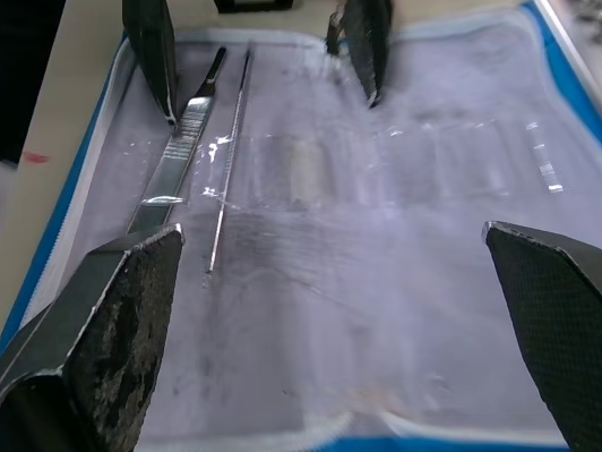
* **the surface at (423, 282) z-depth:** 12.8 cm.
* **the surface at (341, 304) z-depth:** 12.2 cm.
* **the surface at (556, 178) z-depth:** 15.4 cm.
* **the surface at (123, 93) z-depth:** 16.5 cm.
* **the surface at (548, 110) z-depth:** 17.4 cm.
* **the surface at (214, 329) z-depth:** 11.6 cm.
